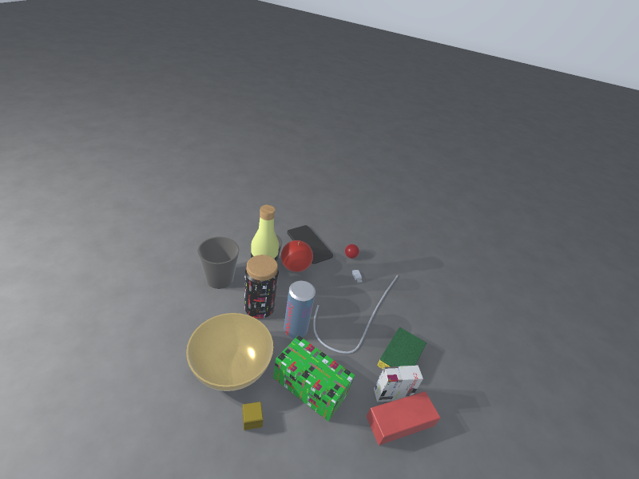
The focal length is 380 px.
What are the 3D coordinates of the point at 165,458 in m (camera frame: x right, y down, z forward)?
(-0.248, 0.353, 0.606)

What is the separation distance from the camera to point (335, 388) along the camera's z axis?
0.66 metres

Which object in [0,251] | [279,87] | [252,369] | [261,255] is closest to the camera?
[252,369]

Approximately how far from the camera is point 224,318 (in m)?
0.76

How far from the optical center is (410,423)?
670 millimetres

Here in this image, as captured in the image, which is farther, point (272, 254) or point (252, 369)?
point (272, 254)

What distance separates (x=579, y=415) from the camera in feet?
2.53

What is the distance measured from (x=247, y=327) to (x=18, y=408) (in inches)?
15.59

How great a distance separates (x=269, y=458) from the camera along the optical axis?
628mm

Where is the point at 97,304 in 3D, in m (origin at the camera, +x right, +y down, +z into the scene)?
(-0.475, 0.139, 0.807)

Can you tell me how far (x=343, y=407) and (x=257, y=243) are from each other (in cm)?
36.6

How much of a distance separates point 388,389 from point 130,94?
1.61 meters

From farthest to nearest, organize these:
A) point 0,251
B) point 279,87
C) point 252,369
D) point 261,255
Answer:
point 279,87 > point 0,251 > point 261,255 > point 252,369

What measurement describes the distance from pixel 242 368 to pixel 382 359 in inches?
11.08

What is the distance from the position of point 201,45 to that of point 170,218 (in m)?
1.72

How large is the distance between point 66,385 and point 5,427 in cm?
9.5

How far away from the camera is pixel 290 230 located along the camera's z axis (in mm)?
1076

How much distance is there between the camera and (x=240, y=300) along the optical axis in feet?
2.85

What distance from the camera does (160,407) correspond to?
2.182 feet

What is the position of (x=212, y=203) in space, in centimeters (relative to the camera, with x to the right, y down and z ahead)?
(-32.3, -10.9, 113.3)

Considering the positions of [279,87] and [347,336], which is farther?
[279,87]

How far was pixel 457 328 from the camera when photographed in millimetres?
900

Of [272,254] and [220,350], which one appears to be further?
[272,254]
